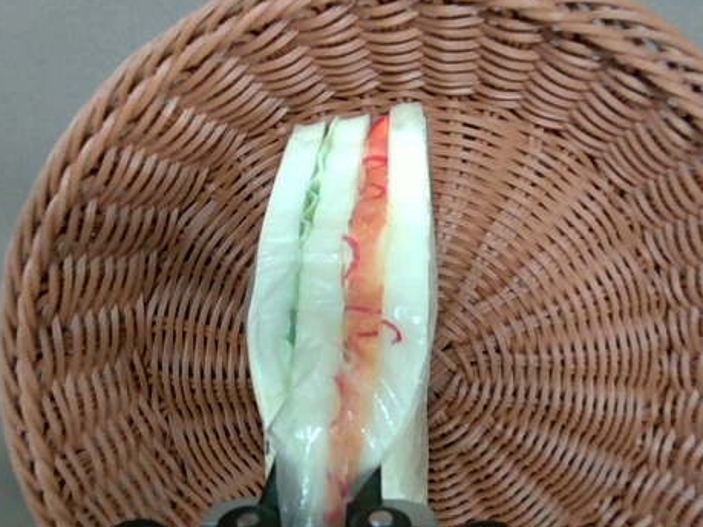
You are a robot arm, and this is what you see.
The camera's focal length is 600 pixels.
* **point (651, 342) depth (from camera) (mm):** 239
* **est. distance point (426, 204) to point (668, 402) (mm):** 149
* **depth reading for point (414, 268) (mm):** 163
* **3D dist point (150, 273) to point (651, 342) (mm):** 208
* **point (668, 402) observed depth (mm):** 241
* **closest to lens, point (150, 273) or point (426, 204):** point (426, 204)
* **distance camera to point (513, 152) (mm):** 233
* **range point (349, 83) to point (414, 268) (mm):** 95
